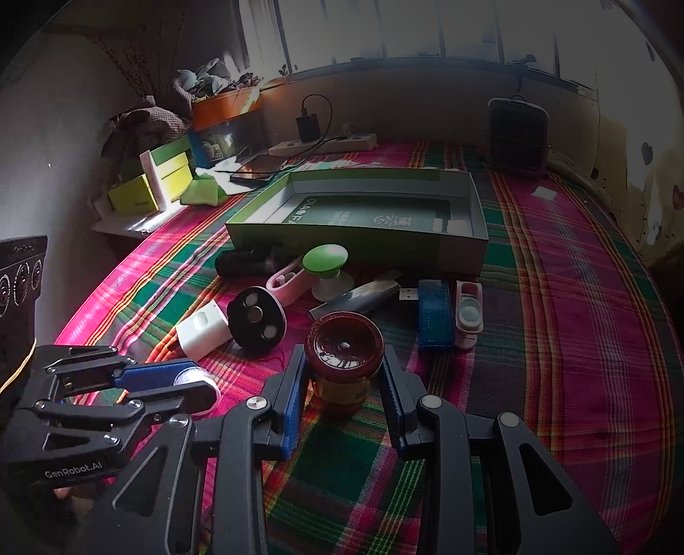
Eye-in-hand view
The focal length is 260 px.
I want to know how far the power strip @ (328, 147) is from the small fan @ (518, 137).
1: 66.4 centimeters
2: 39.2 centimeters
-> 2
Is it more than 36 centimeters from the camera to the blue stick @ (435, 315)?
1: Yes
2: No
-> 2
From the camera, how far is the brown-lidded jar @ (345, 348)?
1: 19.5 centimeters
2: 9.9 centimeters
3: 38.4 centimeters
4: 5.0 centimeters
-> 2
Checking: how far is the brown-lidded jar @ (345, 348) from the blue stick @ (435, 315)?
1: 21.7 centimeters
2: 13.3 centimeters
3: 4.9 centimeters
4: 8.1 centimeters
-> 4
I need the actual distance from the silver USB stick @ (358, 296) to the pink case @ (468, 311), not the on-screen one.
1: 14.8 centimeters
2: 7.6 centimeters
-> 2
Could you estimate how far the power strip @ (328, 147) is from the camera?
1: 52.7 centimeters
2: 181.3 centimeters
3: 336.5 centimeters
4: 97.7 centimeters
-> 1
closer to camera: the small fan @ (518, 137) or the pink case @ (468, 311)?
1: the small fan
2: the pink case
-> 2
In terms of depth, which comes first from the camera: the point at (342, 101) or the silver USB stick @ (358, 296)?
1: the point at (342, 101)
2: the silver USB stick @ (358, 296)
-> 2
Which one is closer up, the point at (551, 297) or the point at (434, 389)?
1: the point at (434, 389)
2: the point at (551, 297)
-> 1
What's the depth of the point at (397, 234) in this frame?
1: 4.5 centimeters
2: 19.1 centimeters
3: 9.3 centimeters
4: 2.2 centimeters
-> 2
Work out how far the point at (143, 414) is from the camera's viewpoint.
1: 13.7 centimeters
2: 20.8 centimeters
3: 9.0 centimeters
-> 3
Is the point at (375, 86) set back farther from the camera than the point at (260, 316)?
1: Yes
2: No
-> 1
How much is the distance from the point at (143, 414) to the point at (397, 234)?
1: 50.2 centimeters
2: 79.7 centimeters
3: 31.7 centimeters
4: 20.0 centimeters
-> 4
